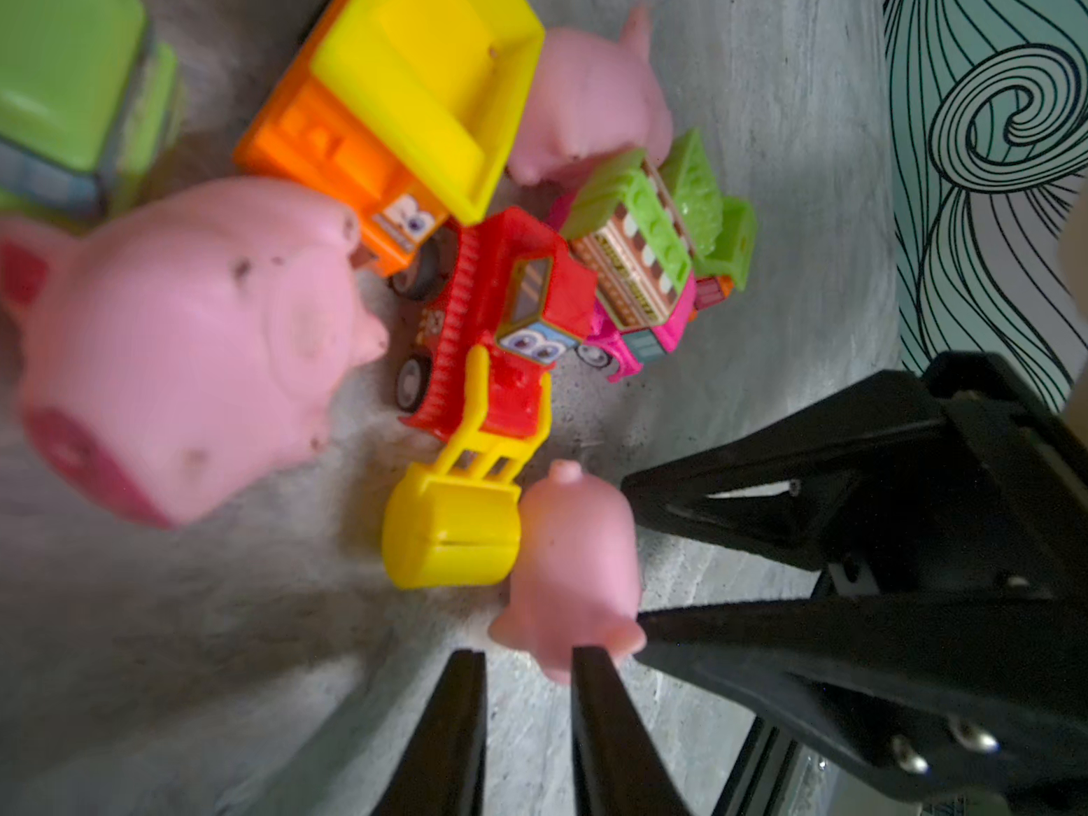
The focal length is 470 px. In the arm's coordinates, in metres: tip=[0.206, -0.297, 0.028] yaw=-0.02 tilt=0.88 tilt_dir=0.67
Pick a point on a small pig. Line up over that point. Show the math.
Small pig: at (571, 573)
Spot straight below the gripper: (464, 635)
Offset right in the picture ≈ 0.011 m
Offset up in the picture ≈ 0.017 m
Picture right, in the arm's axes = (cos(yaw), sin(yaw)) = (cos(-0.02), sin(-0.02)) = (1.000, -0.020)
Picture up, in the arm's axes = (-sin(yaw), cos(yaw)) = (0.020, 1.000)
Move = offset right × picture right + offset up × picture up = 0.011 × (1.000, -0.020) + 0.017 × (0.020, 1.000) = (0.011, 0.017) m
Target = tip + move = (0.206, -0.297) + (0.011, 0.017) = (0.217, -0.280) m
Length of the move = √(0.011² + 0.017²) = 0.02025 m
Already lined up (within 0.02 m)? 0.02025 ≥ 0.02, so no
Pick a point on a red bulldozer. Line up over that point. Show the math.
Red bulldozer: at (497, 333)
Spot straight below the gripper: (464, 635)
Offset right in the picture ≈ -0.013 m (measured parallel to the ground, though from here the point appears right of the landing spot)
Offset up in the picture ≈ 0.062 m
Picture right, in the arm's axes = (cos(yaw), sin(yaw)) = (cos(-0.02), sin(-0.02)) = (1.000, -0.020)
Picture up, in the arm's axes = (-sin(yaw), cos(yaw)) = (0.020, 1.000)
Move = offset right × picture right + offset up × picture up = -0.013 × (1.000, -0.020) + 0.062 × (0.020, 1.000) = (-0.012, 0.062) m
Target = tip + move = (0.206, -0.297) + (-0.012, 0.062) = (0.194, -0.235) m
Length of the move = √((-0.012)² + 0.062²) = 0.063 m
Already lined up (within 0.02 m)? 0.063 ≥ 0.02, so no
